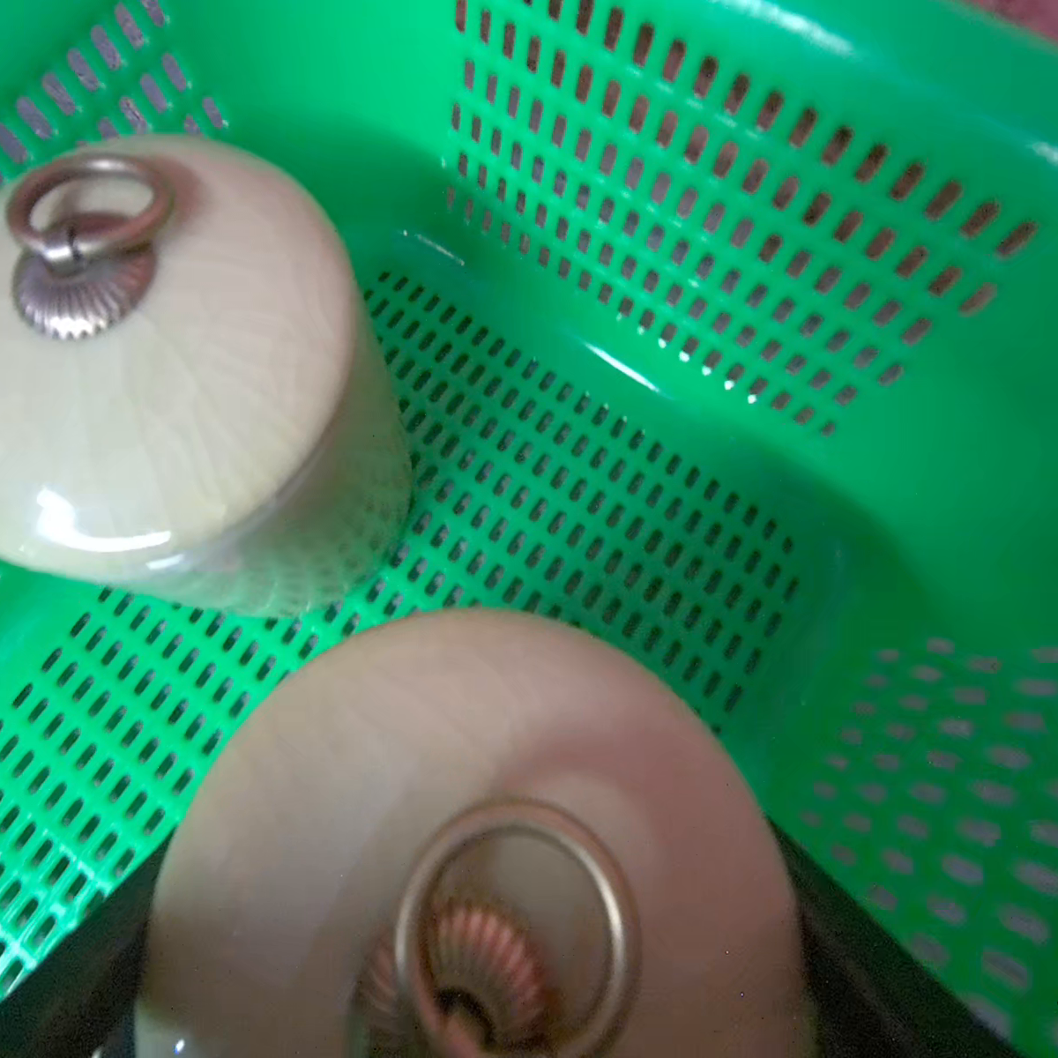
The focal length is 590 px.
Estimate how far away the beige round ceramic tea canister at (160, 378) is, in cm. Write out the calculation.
Actual size ≈ 7.6 cm
Edges: (116, 584), (212, 142)
Apparent size = sqrt((212 - 116)^2 + (584 - 142)^2) = 452 px
Distance = focal length * actual size / apparent size = 590 * 7.6 / 452 = 9.9 cm
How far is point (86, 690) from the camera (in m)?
0.18
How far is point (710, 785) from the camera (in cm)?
7.4
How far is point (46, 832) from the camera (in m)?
0.17
